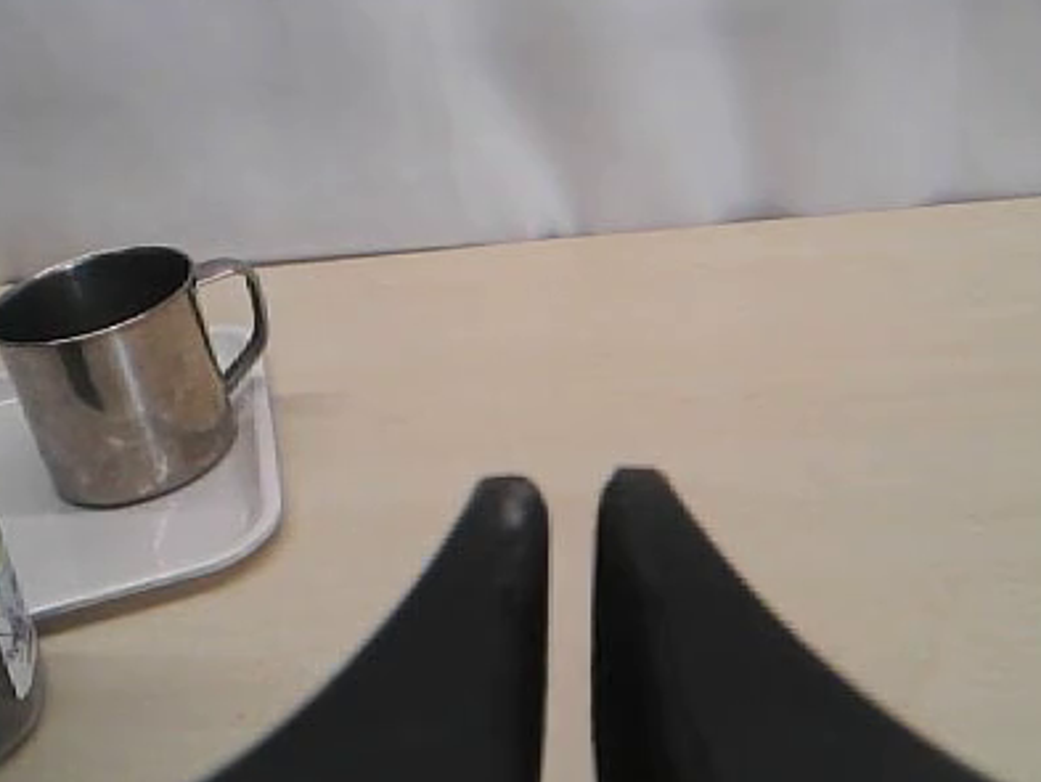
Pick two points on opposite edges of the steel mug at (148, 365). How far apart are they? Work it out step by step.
True size ~ 11.5 cm
Edge pixels: (98, 254), (199, 476)
Size in pixels = sqrt((199 - 98)**2 + (476 - 254)**2) = 244 px
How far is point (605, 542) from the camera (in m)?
0.103
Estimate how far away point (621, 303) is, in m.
0.691
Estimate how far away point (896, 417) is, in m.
0.553
